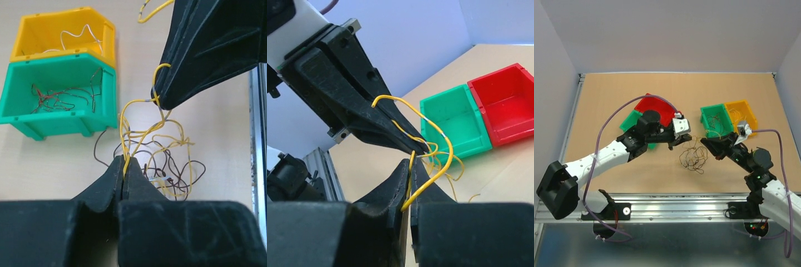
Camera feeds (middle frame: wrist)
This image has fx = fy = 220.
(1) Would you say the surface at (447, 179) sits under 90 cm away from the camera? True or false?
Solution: True
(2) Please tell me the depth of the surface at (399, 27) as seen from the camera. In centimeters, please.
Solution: Approx. 76.0 cm
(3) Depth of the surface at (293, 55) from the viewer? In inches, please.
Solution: Approx. 6.9 in
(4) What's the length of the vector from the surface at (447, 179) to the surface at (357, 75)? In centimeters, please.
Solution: Approx. 29.8 cm
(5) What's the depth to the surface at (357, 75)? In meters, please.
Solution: Approx. 0.188 m
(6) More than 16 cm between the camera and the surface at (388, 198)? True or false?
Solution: False
